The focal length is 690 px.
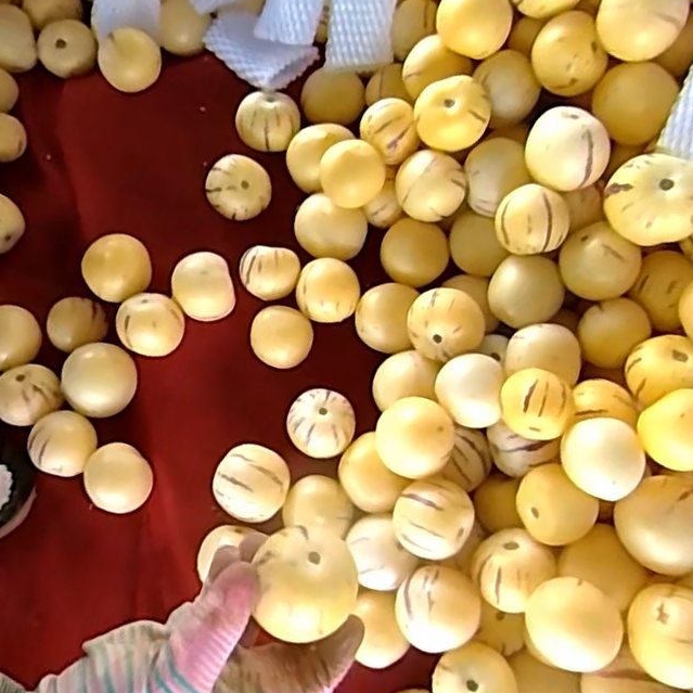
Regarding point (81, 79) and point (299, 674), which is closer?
point (299, 674)

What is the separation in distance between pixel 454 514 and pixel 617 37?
322 millimetres

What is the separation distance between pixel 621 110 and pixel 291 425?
0.304 meters

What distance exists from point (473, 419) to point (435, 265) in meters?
0.124

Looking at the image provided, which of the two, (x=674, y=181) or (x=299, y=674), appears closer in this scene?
(x=299, y=674)

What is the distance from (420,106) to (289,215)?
0.136 meters

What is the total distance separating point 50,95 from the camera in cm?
62.0

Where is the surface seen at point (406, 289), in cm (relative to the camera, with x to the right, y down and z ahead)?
(4.4, -4.3, 51.6)

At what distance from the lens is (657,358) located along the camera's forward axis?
43.8cm

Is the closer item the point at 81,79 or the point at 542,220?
the point at 542,220

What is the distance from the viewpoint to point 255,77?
545mm

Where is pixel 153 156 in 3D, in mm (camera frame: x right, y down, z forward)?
(-162, -159, 576)

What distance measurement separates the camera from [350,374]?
519 mm

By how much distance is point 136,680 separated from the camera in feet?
0.978

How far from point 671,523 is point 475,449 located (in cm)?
12.9

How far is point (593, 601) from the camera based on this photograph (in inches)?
15.86

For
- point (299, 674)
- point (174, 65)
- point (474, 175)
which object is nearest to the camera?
point (299, 674)

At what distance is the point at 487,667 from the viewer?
1.425ft

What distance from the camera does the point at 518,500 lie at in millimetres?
446

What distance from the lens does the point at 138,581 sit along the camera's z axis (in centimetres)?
49.8

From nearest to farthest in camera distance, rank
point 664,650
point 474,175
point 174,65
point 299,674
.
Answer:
point 299,674, point 664,650, point 474,175, point 174,65

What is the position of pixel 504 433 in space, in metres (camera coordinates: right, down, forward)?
(0.104, 0.057, 0.461)

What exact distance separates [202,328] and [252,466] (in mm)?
121
